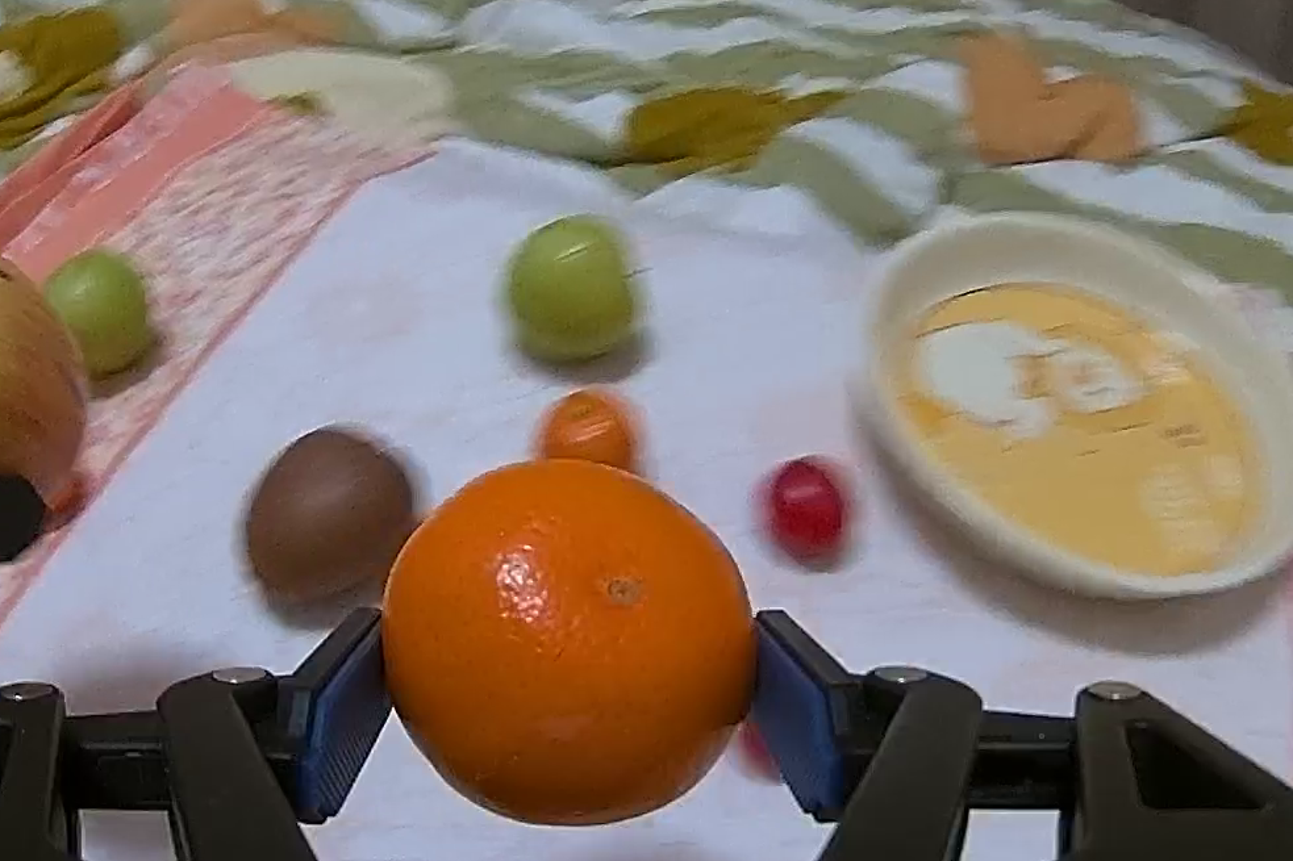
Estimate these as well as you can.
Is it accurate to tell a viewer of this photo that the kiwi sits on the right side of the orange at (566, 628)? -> no
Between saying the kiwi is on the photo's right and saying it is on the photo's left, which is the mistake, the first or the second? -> the first
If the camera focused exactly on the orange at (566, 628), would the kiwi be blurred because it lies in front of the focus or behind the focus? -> behind the focus
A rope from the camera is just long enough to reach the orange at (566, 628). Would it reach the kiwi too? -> no
